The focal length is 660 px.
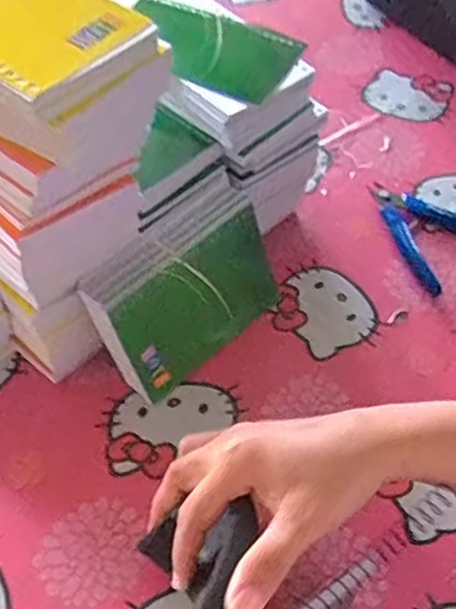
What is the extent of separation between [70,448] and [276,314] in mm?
177

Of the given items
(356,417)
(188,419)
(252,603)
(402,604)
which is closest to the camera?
(252,603)

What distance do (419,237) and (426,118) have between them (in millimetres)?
160

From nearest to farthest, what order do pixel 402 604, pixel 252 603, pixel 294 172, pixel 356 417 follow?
pixel 252 603 < pixel 356 417 < pixel 402 604 < pixel 294 172

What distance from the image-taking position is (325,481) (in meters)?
0.296

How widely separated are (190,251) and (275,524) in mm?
214

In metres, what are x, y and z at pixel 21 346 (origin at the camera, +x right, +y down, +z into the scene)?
(-0.140, 0.033, 0.475)

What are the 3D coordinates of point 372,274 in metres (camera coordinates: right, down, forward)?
(0.114, -0.021, 0.522)

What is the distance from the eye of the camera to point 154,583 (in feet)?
1.216

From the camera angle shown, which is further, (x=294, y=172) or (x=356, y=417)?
(x=294, y=172)

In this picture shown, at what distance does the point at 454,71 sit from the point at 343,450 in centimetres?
50.5

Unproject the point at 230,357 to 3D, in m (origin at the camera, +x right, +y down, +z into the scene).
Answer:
(0.003, 0.039, 0.471)

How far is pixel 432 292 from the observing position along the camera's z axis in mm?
510

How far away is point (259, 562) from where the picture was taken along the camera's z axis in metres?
0.278

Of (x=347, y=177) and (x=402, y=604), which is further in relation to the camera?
(x=347, y=177)

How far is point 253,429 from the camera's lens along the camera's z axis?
32.8 cm

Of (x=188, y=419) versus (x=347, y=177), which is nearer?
(x=188, y=419)

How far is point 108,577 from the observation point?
0.376m

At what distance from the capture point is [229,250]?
470mm

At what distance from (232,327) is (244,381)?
0.135ft

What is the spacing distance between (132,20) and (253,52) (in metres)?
0.172

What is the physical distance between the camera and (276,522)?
0.941 ft

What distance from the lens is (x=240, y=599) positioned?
0.269 metres
